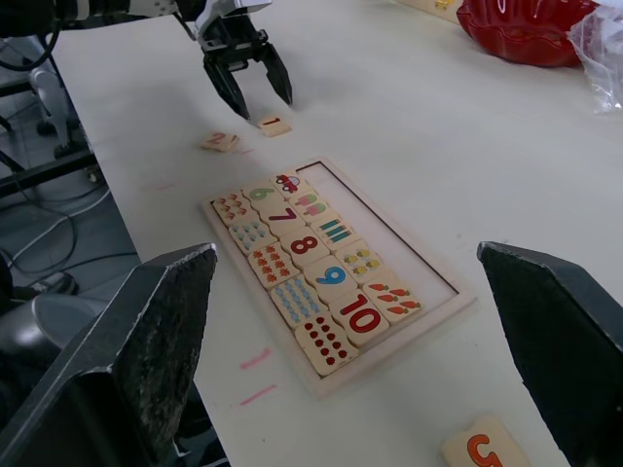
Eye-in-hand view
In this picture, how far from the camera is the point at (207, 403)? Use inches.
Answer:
~9 inches.
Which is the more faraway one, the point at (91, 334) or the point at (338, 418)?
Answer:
The point at (338, 418).
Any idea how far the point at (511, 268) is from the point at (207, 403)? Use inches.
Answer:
~8 inches.
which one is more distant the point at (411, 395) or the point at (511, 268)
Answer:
The point at (411, 395).
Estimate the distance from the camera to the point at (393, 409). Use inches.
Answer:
~8 inches.
